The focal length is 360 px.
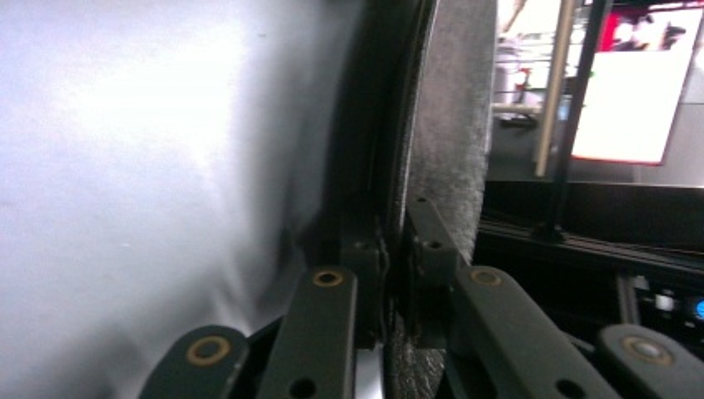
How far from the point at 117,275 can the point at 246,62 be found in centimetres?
4.4

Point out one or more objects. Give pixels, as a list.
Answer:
- plate (449, 125)

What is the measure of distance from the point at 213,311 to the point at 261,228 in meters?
0.020

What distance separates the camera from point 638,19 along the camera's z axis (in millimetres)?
1497

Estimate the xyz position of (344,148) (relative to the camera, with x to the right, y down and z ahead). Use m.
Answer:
(-0.002, -0.015, 0.106)

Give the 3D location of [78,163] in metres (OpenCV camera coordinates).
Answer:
(-0.036, -0.005, 0.047)

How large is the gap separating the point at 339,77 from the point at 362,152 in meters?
0.022

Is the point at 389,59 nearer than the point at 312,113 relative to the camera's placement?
No

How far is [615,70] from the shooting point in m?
1.578

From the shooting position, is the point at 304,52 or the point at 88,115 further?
the point at 304,52

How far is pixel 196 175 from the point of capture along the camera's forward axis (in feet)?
0.212

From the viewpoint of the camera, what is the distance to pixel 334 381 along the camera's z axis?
1.91 inches

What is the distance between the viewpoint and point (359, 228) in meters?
0.084

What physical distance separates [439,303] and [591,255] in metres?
1.335

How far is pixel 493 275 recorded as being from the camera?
0.233ft

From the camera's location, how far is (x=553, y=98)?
1472mm

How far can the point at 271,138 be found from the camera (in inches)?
3.18

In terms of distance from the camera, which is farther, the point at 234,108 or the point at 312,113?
the point at 312,113
